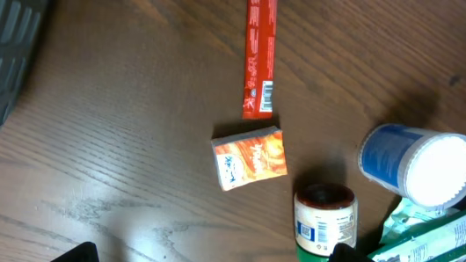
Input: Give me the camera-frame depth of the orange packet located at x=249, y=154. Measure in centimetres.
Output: 29.4 centimetres
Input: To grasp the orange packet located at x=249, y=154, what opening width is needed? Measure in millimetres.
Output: 72 millimetres
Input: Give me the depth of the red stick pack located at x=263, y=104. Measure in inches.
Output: 12.0 inches
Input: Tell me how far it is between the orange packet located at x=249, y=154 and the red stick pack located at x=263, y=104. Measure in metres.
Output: 0.057 metres
